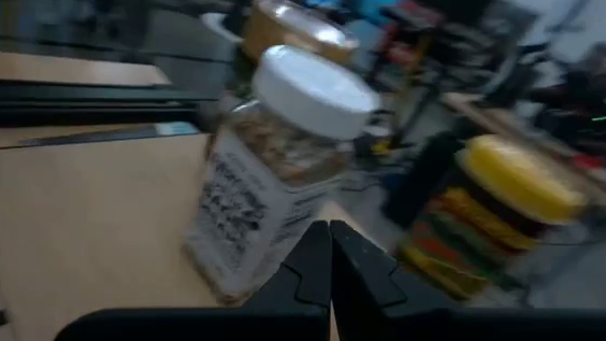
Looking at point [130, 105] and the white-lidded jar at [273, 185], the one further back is point [130, 105].
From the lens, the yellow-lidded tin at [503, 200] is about 14 centimeters away.
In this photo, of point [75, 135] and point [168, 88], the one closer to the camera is point [75, 135].
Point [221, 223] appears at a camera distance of 15 centimeters.
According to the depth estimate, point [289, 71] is 12 centimeters from the camera.
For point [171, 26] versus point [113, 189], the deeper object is point [171, 26].
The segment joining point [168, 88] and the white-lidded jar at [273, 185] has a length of 52 centimeters.
